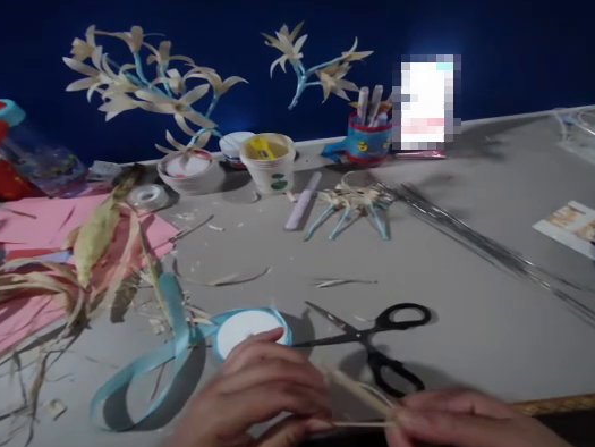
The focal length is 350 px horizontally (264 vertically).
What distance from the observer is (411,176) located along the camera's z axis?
513mm

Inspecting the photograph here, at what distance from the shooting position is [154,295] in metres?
0.416

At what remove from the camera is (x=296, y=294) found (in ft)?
1.322

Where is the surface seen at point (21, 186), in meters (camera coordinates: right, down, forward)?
(-0.435, -0.078, 0.537)

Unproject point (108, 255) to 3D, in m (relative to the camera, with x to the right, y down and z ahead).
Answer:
(-0.246, 0.054, 0.456)

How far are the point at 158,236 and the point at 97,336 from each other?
16.6 cm

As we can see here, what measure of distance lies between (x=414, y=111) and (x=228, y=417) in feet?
1.758

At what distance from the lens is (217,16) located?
1.761ft

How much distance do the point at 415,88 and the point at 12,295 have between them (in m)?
0.655

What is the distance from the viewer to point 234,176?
53.5 cm

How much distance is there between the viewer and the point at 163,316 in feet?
1.310

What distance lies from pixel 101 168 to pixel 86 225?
0.491 feet

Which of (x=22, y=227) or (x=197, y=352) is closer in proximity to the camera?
(x=197, y=352)

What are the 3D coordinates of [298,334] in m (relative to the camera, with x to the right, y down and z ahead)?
(0.001, 0.149, 0.374)

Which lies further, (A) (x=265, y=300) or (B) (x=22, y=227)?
(B) (x=22, y=227)

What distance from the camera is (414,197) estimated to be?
1.611 feet

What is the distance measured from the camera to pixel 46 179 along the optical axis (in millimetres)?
526

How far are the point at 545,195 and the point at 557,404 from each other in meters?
0.307

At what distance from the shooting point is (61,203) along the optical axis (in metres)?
0.525

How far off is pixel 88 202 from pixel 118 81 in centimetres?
32.1
